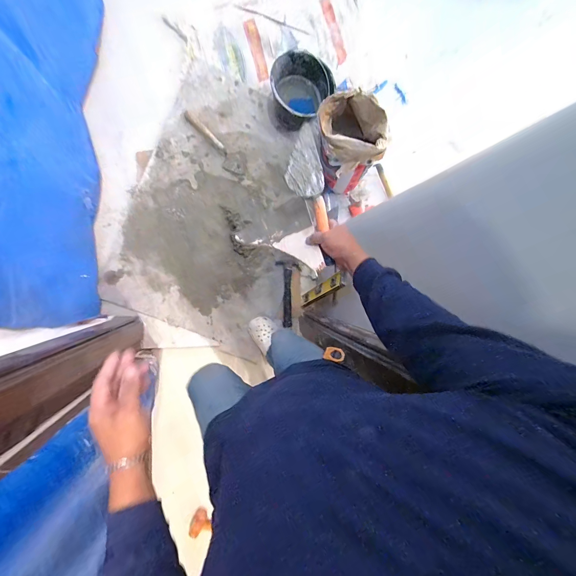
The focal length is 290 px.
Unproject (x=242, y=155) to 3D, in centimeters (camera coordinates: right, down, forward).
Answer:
(-20.2, -58.6, 128.0)

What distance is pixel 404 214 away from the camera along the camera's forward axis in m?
0.855

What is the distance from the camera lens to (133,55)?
128.4 cm

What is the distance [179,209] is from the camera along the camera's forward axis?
4.086ft

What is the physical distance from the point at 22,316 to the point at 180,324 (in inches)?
21.70

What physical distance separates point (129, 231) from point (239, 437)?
1.019m

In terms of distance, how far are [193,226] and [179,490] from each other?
1148 millimetres

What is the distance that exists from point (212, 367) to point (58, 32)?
1.248 m

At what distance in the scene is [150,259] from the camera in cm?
122.9

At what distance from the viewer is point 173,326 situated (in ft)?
4.159

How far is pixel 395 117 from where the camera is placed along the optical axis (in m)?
1.529

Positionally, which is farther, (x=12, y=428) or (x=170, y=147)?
(x=170, y=147)

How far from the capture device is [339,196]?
1361 mm

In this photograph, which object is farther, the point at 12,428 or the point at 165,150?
the point at 165,150

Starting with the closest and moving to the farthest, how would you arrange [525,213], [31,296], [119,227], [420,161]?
1. [525,213]
2. [31,296]
3. [119,227]
4. [420,161]

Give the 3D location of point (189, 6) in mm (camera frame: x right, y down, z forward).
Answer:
(-438, -1245, 1281)

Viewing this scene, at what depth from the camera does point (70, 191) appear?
1.008m

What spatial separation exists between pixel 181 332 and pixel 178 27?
4.233 feet

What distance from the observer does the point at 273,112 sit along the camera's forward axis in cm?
131.5

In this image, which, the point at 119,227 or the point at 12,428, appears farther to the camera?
the point at 119,227

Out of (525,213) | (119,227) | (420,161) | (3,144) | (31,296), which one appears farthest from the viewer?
(420,161)

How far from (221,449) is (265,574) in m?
0.195

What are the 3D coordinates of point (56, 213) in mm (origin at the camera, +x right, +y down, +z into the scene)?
(-752, -242, 941)
